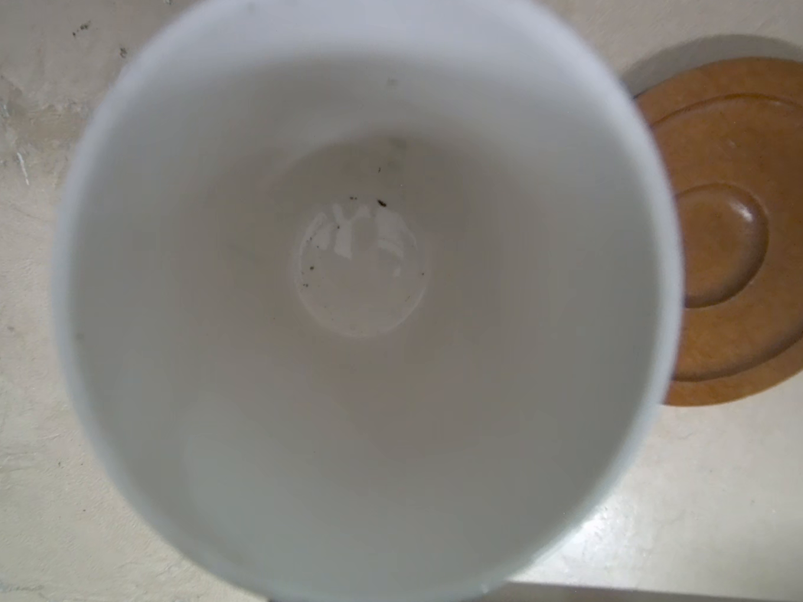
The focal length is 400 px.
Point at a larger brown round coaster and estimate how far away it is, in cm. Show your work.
Position in the image: (776, 147)
Opposite edges: (760, 58), (791, 375)
Apparent span = √((791 - 760)² + (375 - 58)²) = 319 px
True span ≈ 10.1 cm
Depth = focal length × true span / apparent span = 400 × 10.1 / 319 = 12.7 cm
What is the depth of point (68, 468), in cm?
20.1
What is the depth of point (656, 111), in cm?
12.8
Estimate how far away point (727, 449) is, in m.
0.162
